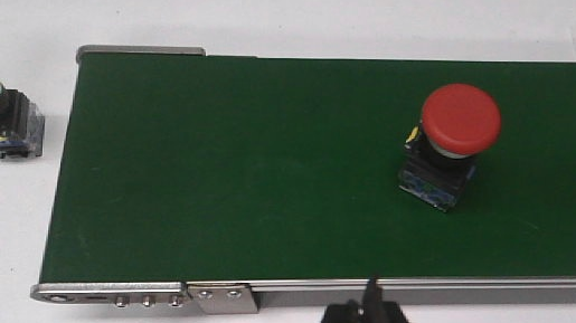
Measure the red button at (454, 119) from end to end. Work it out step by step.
True span: about 3.7 cm
Opposite edges: (422, 119), (500, 119)
Span in the image = 500 - 422 = 78 px
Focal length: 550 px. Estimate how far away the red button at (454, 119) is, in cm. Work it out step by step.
Depth = focal length * true span / span in the image = 550 * 3.7 / 78 = 26.1 cm
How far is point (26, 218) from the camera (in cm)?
37.3
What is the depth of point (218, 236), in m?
0.306
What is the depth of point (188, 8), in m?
0.445
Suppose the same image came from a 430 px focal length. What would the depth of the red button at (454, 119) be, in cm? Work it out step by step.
Depth = focal length * true span / span in the image = 430 * 3.7 / 78 = 20.4 cm
